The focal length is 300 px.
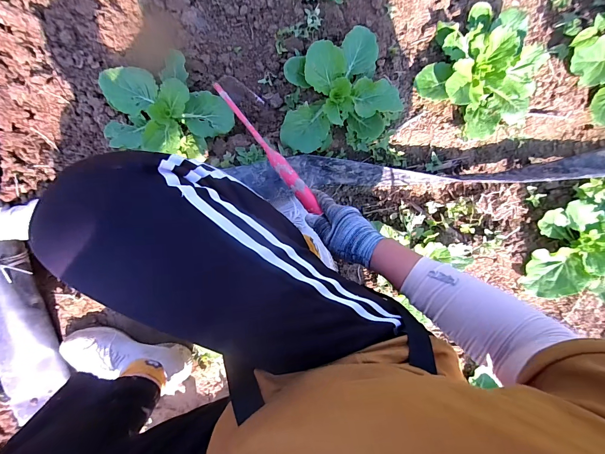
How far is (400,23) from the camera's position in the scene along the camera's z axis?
2.114ft

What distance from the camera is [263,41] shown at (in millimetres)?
610

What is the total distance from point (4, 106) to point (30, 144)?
7.3 cm

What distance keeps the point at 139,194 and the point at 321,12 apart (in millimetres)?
578

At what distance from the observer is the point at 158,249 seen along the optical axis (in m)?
0.260

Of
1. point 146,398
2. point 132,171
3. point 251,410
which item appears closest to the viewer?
point 132,171

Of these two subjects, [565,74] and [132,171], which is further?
[565,74]

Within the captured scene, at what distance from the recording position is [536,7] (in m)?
0.702

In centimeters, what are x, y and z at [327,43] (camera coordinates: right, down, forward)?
(4.5, -33.7, 55.5)

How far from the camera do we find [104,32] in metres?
0.562

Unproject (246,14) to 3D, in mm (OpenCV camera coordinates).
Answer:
(-110, -421, 597)

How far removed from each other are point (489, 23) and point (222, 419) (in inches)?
33.02

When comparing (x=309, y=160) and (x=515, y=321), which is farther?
(x=309, y=160)

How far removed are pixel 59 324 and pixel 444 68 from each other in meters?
0.949

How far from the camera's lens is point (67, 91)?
551 mm

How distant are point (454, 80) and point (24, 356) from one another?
1.003m

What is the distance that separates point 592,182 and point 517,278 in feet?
0.916

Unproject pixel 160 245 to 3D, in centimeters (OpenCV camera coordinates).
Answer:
(-12.2, 1.6, 26.0)

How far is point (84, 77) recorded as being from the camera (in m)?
0.547

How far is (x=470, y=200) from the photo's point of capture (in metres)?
0.710

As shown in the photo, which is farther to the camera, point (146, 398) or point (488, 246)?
point (488, 246)

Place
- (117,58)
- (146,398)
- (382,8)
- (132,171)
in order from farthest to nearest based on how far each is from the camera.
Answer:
(382,8) > (117,58) > (146,398) > (132,171)

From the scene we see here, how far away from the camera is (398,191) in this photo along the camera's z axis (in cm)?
69.5
